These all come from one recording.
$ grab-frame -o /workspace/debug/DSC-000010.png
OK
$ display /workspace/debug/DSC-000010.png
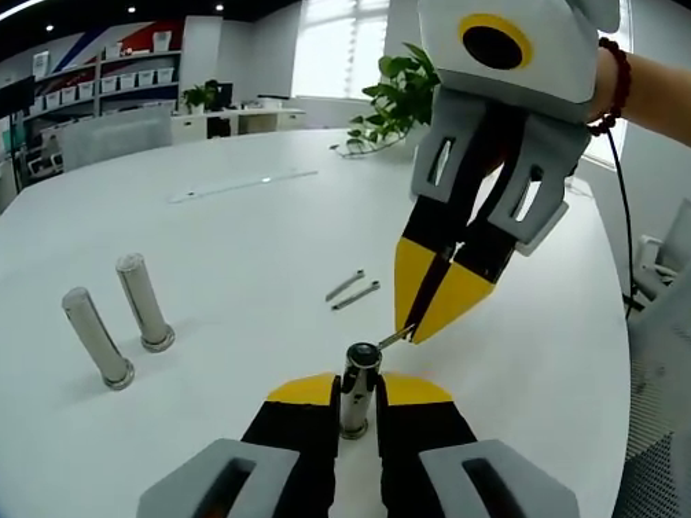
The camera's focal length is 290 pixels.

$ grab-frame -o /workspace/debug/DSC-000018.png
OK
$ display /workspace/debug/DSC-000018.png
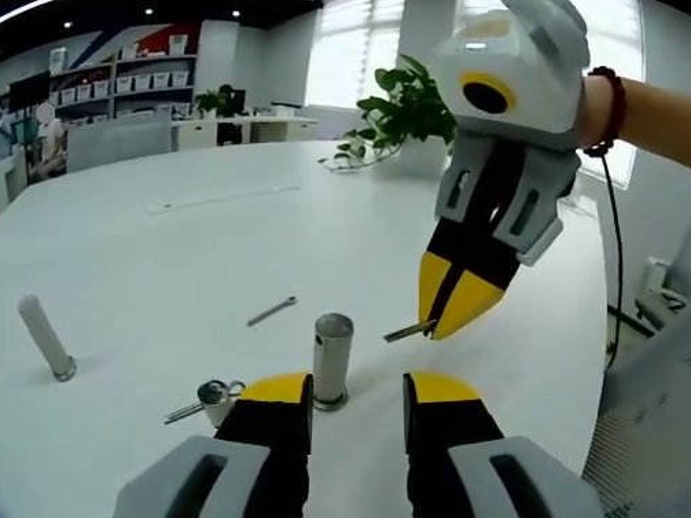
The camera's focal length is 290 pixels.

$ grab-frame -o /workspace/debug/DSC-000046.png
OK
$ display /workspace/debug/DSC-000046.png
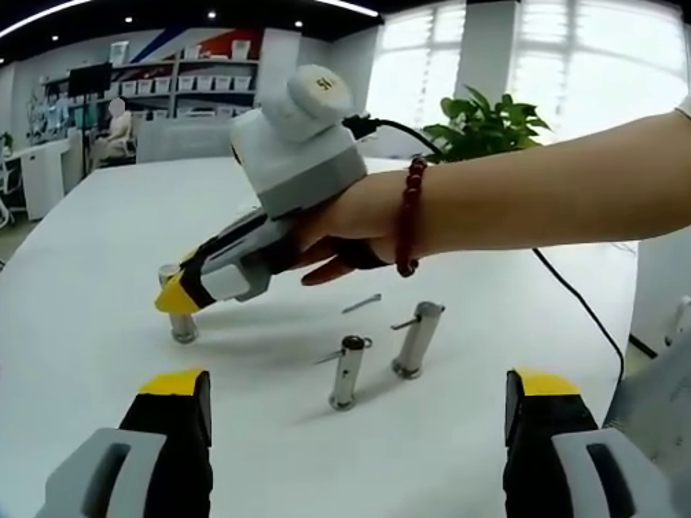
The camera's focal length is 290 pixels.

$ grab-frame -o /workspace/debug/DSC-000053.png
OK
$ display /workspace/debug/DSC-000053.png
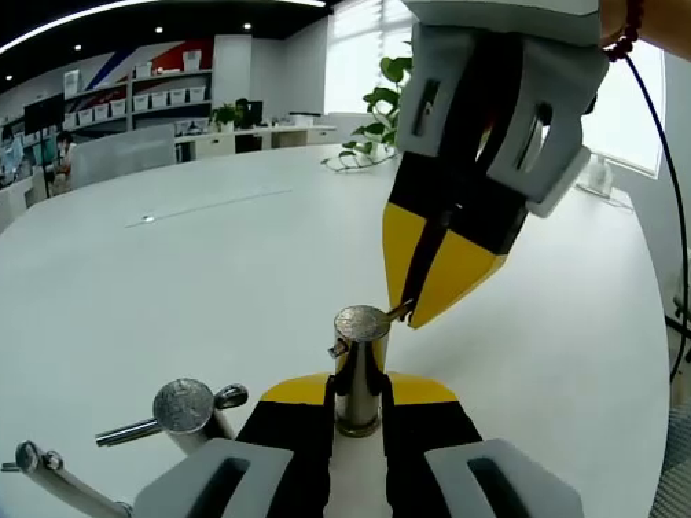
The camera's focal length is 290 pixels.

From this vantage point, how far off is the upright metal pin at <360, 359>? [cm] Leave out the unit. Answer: 10
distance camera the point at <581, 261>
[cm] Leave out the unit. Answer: 28
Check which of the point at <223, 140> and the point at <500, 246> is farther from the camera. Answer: point at <223, 140>
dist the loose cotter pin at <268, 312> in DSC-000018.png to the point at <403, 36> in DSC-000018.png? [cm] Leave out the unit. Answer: 317
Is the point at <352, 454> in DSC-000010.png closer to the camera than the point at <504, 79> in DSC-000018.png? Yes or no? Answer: no
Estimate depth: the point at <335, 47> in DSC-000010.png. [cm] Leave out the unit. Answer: 294
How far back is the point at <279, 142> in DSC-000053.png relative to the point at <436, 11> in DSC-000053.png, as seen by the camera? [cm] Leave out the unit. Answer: 343
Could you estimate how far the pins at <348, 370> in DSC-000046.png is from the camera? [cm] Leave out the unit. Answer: 17
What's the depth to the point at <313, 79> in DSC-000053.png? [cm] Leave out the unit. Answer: 388
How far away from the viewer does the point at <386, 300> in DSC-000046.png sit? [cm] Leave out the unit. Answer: 32
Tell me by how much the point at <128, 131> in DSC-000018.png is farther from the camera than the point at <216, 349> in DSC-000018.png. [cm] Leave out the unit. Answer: 54
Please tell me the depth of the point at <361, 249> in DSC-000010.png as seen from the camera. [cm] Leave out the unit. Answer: 31
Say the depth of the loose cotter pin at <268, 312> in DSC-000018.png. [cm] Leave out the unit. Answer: 24
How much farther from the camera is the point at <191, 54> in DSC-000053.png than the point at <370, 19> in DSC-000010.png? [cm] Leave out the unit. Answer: 104
